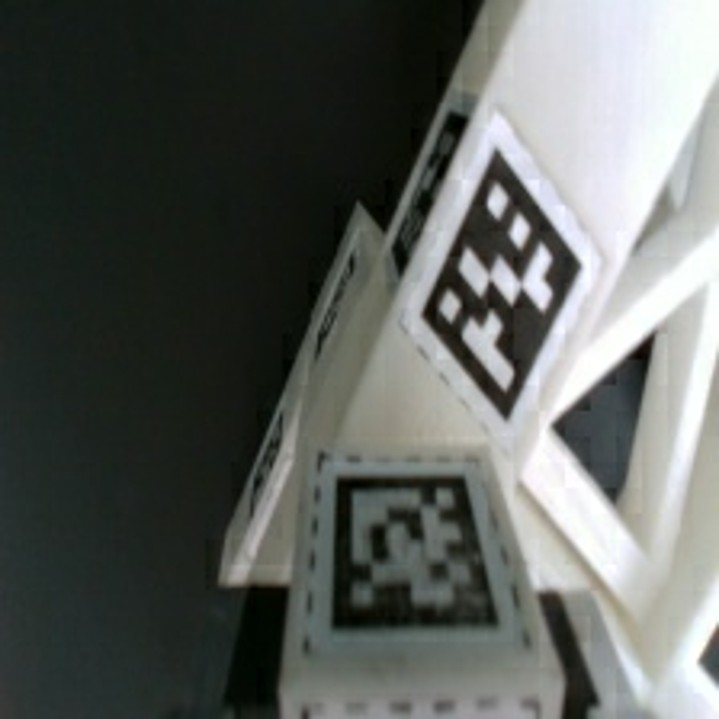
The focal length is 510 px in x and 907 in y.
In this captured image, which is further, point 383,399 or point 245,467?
point 245,467

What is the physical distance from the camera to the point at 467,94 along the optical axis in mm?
92

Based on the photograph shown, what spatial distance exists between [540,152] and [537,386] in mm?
23

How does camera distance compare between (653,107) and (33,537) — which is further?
(33,537)

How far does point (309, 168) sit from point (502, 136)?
0.107 meters

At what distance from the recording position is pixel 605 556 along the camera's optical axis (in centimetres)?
10.4

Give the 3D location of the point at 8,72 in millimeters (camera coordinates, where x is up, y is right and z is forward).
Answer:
(53, -120, 170)

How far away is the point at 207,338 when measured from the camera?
18.8cm

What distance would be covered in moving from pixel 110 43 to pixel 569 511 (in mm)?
162

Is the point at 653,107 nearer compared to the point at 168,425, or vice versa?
the point at 653,107

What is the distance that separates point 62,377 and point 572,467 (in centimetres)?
17.6

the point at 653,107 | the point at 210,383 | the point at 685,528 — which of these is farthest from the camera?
the point at 210,383

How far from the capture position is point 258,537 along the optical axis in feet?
0.551

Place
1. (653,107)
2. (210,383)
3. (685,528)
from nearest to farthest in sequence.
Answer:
1. (653,107)
2. (685,528)
3. (210,383)

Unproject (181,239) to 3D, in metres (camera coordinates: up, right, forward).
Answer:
(0.023, -0.066, 0.182)

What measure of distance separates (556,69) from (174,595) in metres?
0.183

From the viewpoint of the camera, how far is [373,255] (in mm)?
142

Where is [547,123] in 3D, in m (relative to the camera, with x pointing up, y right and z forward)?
(0.021, 0.029, 0.082)

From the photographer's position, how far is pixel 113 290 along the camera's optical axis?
0.184m

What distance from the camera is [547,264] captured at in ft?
0.280

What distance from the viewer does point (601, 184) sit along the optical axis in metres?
0.084

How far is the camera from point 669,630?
0.331ft
